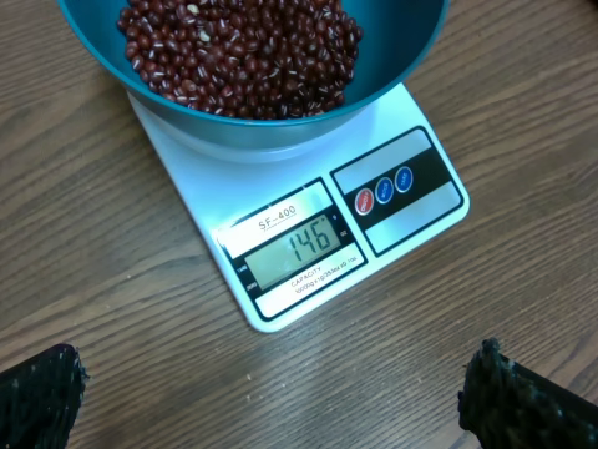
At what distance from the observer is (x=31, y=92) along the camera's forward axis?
0.240 metres

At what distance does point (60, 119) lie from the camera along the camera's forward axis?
0.783ft

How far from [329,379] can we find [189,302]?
90mm

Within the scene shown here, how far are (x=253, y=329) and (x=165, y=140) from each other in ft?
0.384

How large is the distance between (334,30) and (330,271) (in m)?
0.132

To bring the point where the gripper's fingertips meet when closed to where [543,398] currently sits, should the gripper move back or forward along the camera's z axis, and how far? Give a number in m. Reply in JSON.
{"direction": "back", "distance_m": 0.023}

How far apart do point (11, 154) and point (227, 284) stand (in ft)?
0.489

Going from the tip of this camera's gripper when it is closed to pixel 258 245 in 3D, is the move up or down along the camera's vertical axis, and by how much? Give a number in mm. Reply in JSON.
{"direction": "up", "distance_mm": 23}

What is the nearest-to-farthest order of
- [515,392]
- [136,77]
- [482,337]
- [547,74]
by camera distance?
[515,392] < [136,77] < [482,337] < [547,74]

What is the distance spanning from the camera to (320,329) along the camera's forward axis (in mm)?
234

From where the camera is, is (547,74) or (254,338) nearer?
(254,338)

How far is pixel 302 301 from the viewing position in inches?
8.68

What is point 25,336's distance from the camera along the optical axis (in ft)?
0.684

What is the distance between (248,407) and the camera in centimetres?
21.8

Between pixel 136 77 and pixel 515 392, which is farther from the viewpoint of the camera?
pixel 136 77

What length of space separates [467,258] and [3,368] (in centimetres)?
27.2

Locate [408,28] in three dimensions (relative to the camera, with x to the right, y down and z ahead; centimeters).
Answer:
(5.2, -9.5, 19.7)

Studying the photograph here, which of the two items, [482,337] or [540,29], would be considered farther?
[540,29]

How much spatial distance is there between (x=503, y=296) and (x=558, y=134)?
4.95 inches

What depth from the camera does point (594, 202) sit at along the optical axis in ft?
0.923

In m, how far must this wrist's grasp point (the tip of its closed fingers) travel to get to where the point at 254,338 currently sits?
0.137

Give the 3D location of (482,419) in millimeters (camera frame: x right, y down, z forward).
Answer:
(41, 43, 91)

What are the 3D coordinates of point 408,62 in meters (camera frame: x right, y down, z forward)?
(0.044, -0.066, 0.167)

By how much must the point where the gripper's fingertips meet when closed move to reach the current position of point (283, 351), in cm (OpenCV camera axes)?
(-0.4, 3.7, 13.3)

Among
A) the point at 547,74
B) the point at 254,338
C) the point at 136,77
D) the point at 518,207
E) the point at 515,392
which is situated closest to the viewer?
the point at 515,392

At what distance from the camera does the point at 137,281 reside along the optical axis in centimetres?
22.4

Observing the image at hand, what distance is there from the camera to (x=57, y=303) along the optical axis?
215mm
